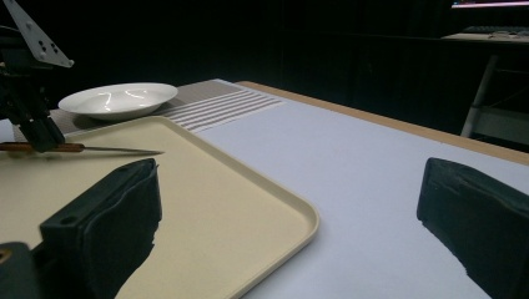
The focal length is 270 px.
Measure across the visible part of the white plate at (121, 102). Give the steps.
Actual size ≈ 19.0 cm
Opposite edges: (59, 102), (162, 102)
Apparent size = 162 - 59 = 103 px
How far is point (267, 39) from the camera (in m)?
1.299
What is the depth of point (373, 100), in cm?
172.2
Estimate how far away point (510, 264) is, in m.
0.062
